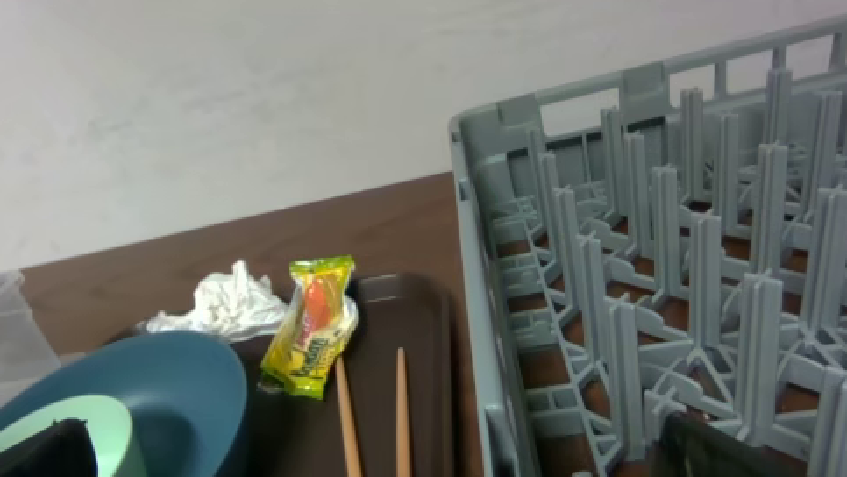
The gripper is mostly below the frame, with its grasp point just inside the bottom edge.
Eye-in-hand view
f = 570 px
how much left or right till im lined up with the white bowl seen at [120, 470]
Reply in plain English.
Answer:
Should be 125 mm left.
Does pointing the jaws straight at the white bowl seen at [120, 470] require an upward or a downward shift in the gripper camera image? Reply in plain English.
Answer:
Down from the camera's view.
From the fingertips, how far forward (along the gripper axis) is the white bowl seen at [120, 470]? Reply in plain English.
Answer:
Approximately 145 mm.
